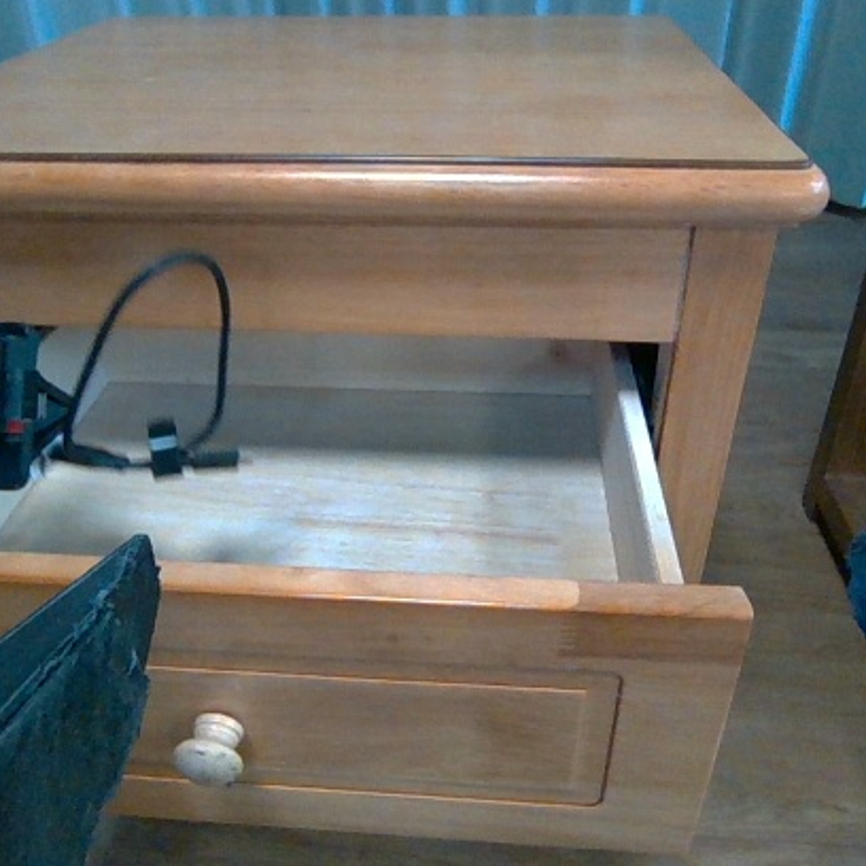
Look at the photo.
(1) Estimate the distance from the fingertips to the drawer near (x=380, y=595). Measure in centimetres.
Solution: 18.2 cm
